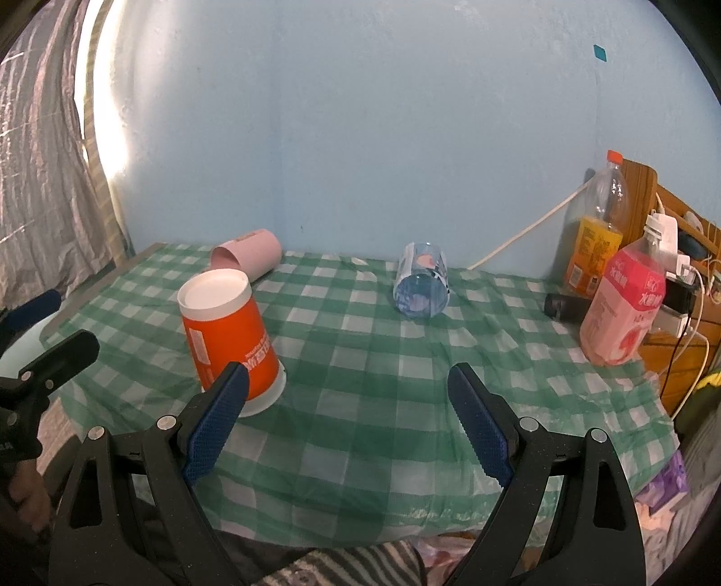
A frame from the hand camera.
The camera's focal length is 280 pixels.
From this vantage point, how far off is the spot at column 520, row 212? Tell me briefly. Maybe 398 mm.
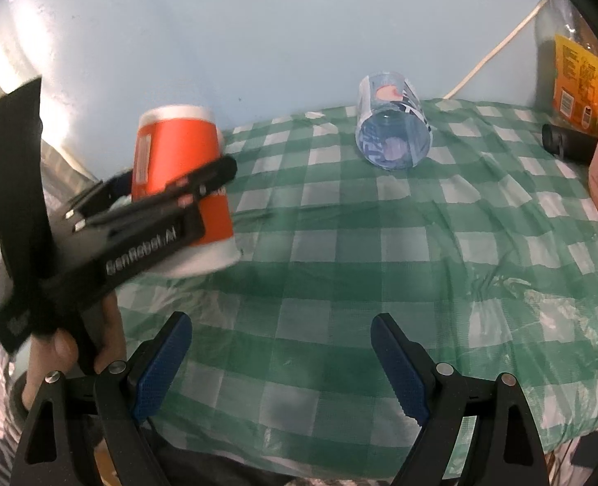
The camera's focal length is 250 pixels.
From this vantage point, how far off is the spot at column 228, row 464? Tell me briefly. Maybe 115 mm.
